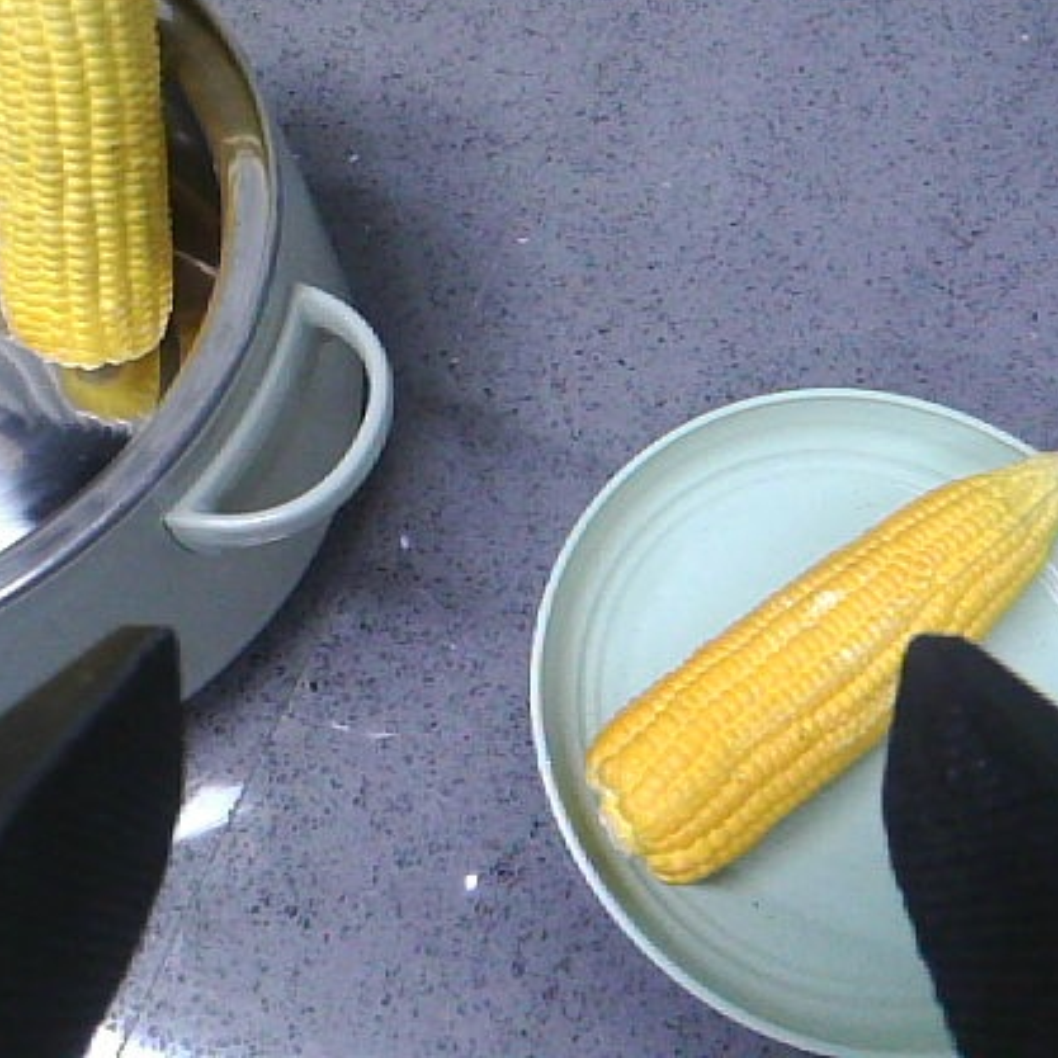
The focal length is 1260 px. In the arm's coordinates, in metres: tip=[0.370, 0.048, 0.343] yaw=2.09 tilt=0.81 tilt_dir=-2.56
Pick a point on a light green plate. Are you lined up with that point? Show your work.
Light green plate: at (790, 942)
Going straight down, the gripper lands at: (581, 915)
Offset right in the image ≈ 0.059 m
Offset up in the image ≈ -0.007 m
Image right, in the arm's axes = (cos(yaw), sin(yaw)) = (cos(2.09), sin(2.09)) = (-0.496, 0.868)
Image up, in the arm's axes = (-sin(yaw), cos(yaw)) = (-0.868, -0.496)
Move = offset right · image right + offset up · image up = 0.059 · (-0.496, 0.868) + (-0.007) · (-0.868, -0.496) = (-0.023, 0.055) m
Target = tip + move = (0.370, 0.048) + (-0.023, 0.055) = (0.347, 0.103) m
Length of the move = √((-0.023)² + 0.055²) = 0.060 m
Lined up (within 0.02 m)? 0.060 ≥ 0.02, so no
